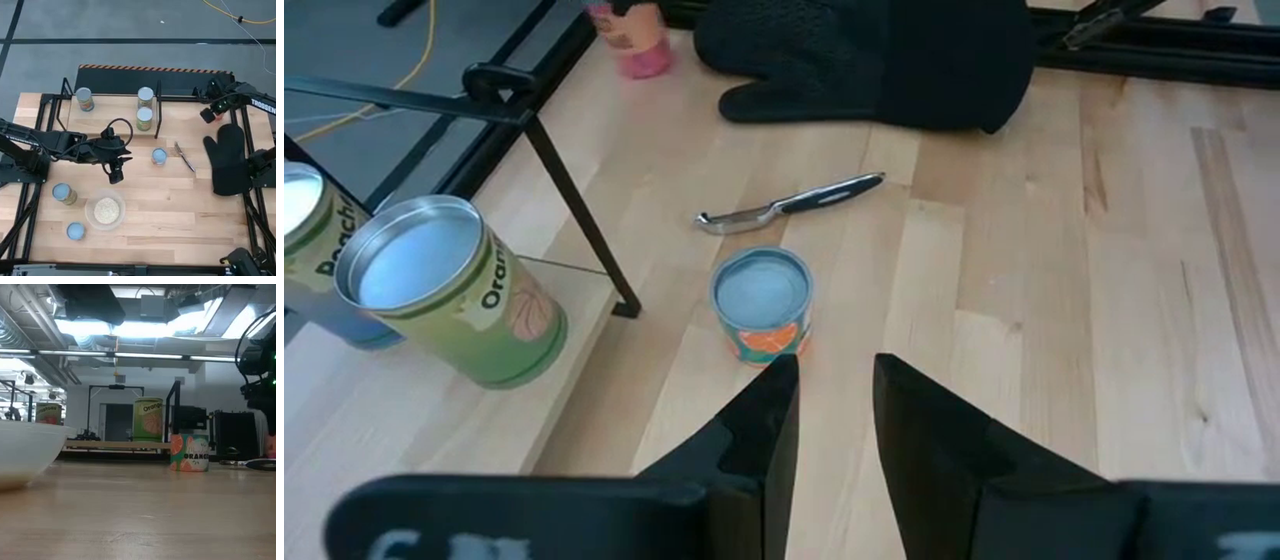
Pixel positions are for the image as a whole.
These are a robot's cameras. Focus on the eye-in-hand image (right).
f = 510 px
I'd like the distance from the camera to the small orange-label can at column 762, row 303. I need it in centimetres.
31.9

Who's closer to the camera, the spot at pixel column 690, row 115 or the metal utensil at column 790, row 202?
metal utensil at column 790, row 202

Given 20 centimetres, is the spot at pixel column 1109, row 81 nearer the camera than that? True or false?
False.

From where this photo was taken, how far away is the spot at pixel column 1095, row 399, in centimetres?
32.6

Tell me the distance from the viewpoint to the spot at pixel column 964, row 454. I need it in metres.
0.064

